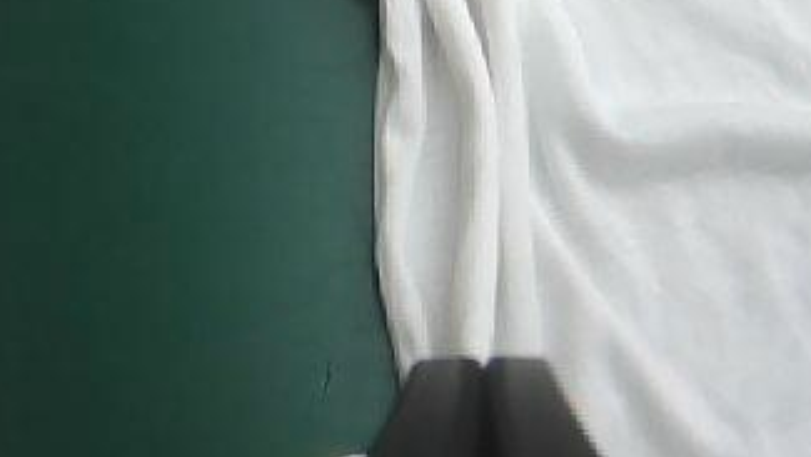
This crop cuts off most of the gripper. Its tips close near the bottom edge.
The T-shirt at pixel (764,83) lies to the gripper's right.
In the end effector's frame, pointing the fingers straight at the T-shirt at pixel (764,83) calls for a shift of 9.1 cm to the right and 5.5 cm down.
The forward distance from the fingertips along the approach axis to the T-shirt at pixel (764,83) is 26.5 cm.
